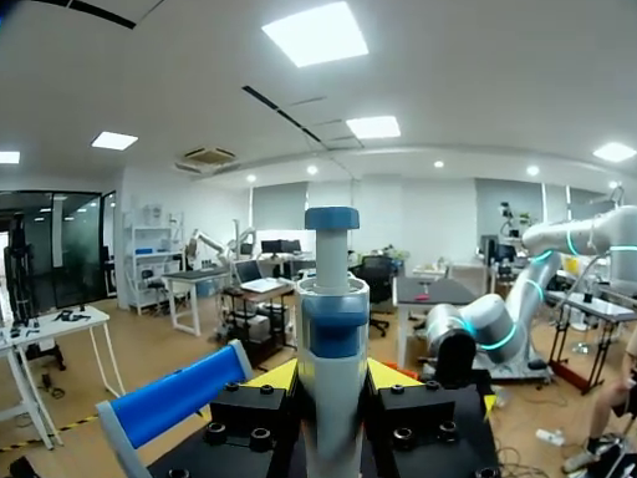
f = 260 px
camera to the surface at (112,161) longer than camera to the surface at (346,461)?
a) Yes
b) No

a

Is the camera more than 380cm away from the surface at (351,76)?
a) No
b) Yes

a

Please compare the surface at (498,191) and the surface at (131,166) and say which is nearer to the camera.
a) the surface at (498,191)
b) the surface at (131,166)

b

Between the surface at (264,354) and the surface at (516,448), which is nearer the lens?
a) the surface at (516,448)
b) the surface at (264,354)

a

